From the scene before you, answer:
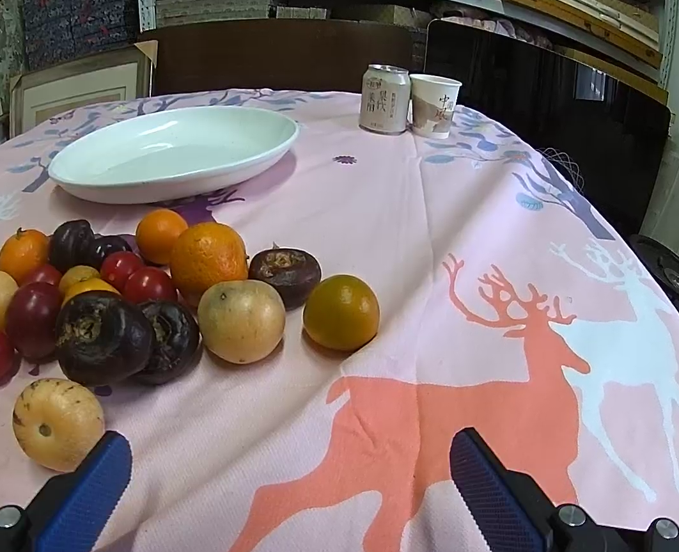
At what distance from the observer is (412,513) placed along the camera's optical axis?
0.13m

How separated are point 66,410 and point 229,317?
0.260 feet

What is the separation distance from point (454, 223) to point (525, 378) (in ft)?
0.50

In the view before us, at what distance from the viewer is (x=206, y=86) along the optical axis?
1.13 meters

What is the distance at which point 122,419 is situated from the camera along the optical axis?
148 mm

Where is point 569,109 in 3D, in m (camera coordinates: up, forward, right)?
(0.570, 1.064, 0.771)

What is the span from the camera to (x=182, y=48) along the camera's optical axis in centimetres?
106.2

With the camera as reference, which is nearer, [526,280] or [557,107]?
[526,280]

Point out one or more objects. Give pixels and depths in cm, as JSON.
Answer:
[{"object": "paper cup", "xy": [435, 105], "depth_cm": 48.7}, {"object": "drink can", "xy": [385, 97], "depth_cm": 47.7}, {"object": "yellow melon", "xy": [59, 423], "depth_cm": 11.1}, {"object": "empty white oval plate", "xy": [176, 155], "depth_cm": 38.5}]

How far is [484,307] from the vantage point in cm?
23.7

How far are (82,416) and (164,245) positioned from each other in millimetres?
132

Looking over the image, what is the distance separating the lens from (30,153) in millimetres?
422

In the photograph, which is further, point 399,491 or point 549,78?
point 549,78

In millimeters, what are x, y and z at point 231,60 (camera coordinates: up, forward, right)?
(701, 1095, -320)

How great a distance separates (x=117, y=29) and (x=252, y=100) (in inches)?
40.21

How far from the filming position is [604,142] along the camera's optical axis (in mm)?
1112

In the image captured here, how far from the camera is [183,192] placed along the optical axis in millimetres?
282

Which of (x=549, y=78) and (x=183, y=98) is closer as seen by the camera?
(x=183, y=98)
